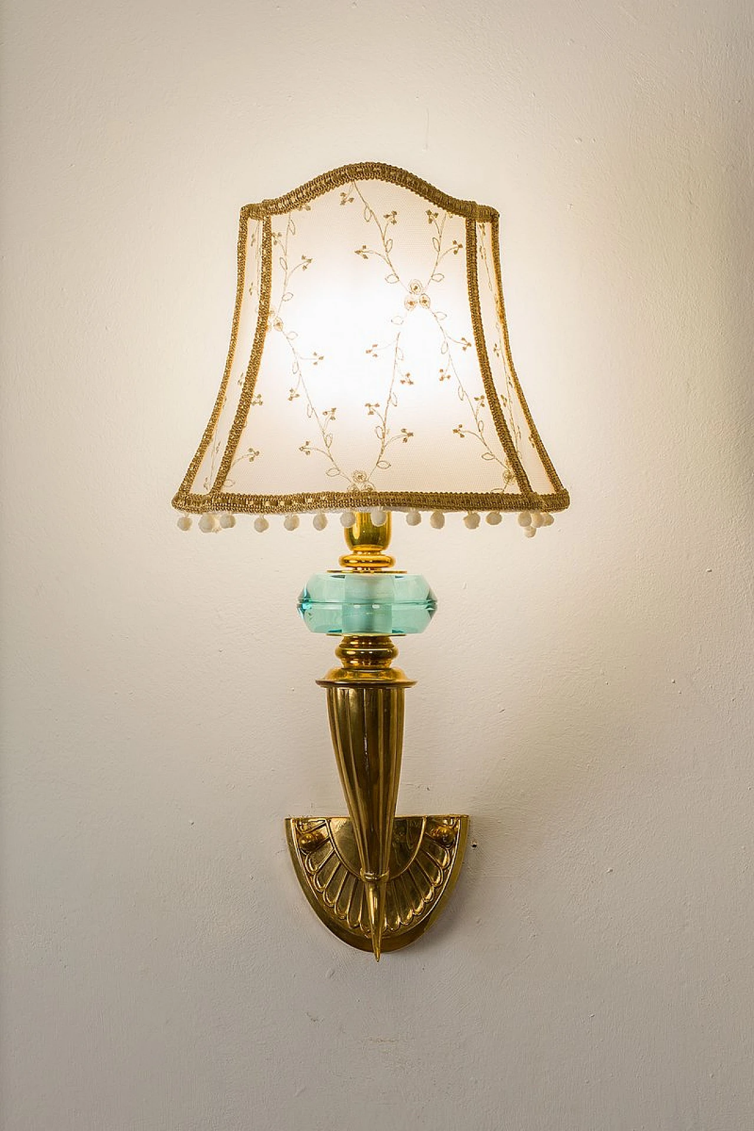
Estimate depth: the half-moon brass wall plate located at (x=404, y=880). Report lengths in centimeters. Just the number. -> 82
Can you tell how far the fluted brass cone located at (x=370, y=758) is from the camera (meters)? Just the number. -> 0.78
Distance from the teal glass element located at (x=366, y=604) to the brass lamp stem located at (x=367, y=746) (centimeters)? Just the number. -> 7
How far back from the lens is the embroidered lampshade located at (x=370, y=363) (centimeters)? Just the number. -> 70
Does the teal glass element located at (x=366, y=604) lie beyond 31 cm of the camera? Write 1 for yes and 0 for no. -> 1
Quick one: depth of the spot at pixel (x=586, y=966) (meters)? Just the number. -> 0.82
